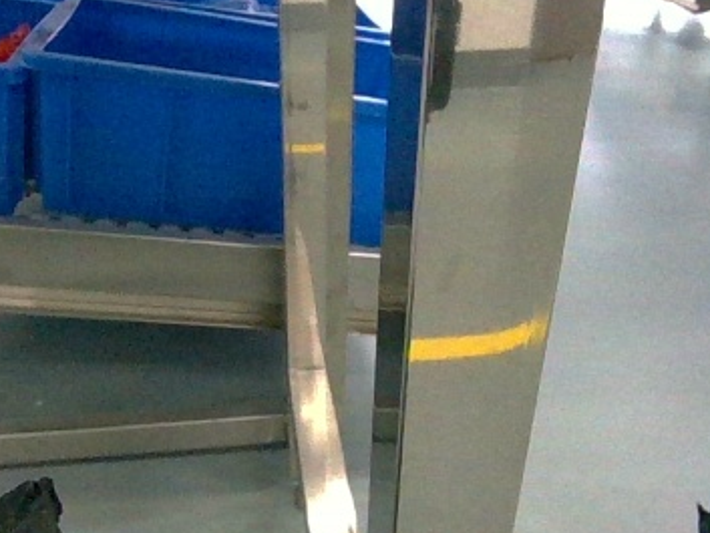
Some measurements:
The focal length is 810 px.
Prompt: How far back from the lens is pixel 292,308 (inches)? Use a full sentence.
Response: Pixel 292,308 lies at roughly 30.3 in from the camera.

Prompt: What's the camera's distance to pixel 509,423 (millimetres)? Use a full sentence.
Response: From the viewpoint of this photo, pixel 509,423 is 224 mm away.

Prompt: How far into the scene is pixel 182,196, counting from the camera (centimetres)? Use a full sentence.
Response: From where the picture was taken, pixel 182,196 is about 89.5 cm away.

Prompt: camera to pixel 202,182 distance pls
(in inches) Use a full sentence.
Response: In this image, the depth of pixel 202,182 is roughly 35.1 in.

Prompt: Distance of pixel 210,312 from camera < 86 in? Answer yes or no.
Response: Yes.

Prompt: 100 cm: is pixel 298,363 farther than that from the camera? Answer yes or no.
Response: No.

